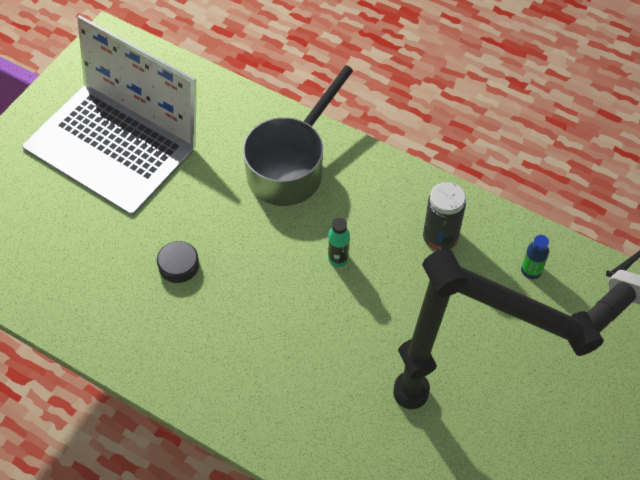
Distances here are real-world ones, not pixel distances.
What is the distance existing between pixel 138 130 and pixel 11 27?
1607 mm

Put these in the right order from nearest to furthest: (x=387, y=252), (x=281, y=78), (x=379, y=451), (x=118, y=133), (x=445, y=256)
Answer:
(x=445, y=256)
(x=379, y=451)
(x=387, y=252)
(x=118, y=133)
(x=281, y=78)

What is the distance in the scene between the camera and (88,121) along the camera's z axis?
2320 millimetres

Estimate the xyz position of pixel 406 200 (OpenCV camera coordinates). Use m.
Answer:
(0.187, -0.085, 2.221)

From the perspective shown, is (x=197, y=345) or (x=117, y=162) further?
(x=117, y=162)

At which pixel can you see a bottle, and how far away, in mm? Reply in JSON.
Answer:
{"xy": [338, 243], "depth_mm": 2055}

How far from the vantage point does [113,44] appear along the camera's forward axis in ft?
7.264

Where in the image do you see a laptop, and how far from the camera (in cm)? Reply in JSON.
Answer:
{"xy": [120, 122], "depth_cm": 232.0}

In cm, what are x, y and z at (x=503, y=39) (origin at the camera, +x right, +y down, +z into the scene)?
(64.8, -70.8, 363.5)

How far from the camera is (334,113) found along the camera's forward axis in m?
3.457

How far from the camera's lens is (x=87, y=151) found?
2276mm

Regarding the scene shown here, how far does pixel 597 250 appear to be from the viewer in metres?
2.154

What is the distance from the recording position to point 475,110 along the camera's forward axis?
3464mm

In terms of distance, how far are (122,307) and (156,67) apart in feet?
1.683

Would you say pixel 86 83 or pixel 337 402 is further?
pixel 86 83

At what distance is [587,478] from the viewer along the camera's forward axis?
189.3 centimetres

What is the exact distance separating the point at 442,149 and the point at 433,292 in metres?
1.804

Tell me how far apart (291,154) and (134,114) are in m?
0.373

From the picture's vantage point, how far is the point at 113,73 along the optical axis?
7.481 ft
